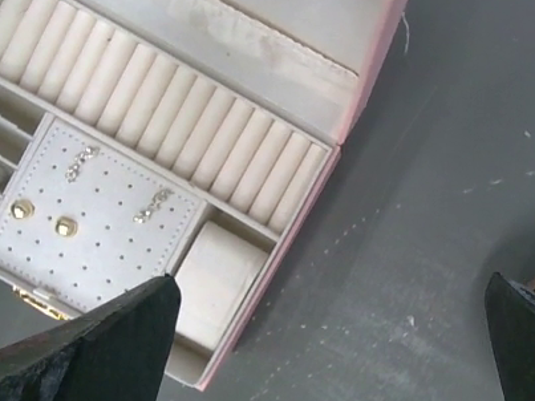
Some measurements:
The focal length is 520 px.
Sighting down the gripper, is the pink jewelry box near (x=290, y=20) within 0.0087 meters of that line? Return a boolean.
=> False
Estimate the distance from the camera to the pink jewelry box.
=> 0.241 meters
